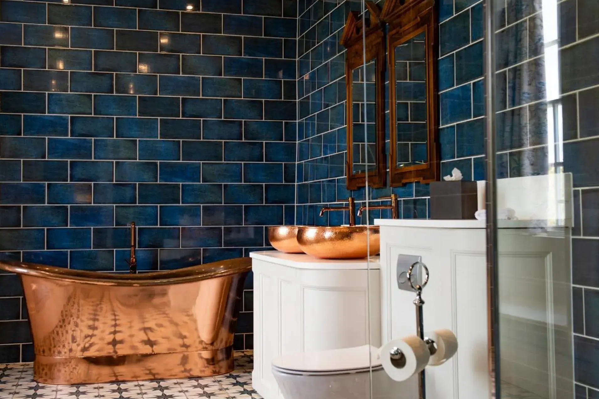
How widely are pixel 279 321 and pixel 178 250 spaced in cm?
179

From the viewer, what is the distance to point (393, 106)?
1.38 m

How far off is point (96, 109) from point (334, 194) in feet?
6.71

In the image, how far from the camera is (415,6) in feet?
3.99

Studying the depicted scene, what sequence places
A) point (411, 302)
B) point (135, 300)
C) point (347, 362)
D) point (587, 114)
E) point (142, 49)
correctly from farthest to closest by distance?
point (142, 49) → point (135, 300) → point (347, 362) → point (411, 302) → point (587, 114)

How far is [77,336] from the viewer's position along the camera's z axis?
164 inches

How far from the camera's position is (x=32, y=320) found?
4.14 m

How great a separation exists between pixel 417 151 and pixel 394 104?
122mm

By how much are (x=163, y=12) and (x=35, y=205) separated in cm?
174

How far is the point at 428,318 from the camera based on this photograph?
112 cm

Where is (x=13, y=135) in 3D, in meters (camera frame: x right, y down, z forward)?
(-2.06, -0.46, 4.77)

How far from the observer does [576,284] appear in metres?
0.80

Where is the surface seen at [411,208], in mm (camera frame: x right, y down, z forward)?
(213, 18, 1297)

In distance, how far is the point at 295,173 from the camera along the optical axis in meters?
5.35

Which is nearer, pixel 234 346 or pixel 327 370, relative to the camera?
pixel 327 370

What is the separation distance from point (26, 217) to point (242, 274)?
1670 millimetres

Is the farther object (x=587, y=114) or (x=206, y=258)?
(x=206, y=258)

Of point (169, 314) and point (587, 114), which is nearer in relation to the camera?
point (587, 114)

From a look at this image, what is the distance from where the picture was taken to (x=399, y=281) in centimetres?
121

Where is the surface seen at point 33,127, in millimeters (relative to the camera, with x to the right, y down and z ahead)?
(-1933, -521, 4808)

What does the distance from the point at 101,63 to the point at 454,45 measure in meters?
4.25

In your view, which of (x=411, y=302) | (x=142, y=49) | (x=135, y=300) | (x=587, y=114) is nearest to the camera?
(x=587, y=114)

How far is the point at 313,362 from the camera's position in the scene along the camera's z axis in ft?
8.29
